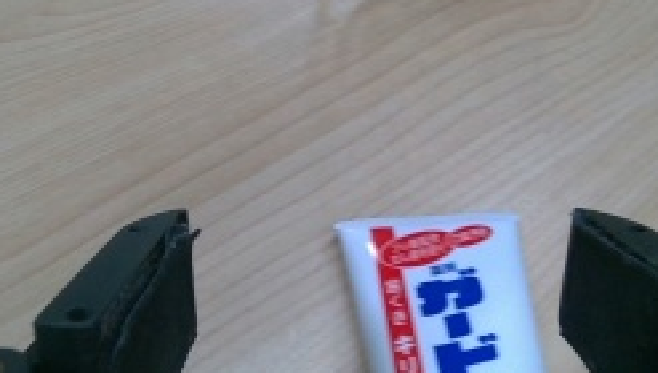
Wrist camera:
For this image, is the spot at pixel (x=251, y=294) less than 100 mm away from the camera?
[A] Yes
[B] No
[B]
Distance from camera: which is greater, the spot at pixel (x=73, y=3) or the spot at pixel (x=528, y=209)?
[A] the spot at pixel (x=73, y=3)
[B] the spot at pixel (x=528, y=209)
[A]
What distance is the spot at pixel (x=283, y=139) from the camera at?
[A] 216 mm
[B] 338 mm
[A]
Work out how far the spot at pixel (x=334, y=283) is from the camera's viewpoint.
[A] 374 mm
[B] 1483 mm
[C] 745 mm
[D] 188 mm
[D]
